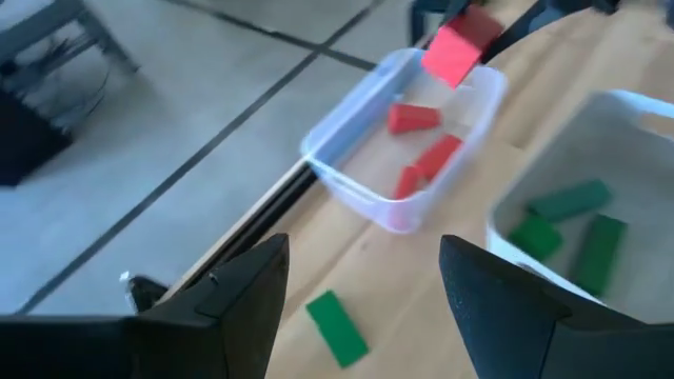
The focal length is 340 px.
A gripper closing on the green block at pixel column 338, row 330 needs an opening of about 31mm.
The depth of the green block at pixel column 338, row 330 is 323mm.
The actual length of the green block at pixel column 338, row 330 is close to 68mm.
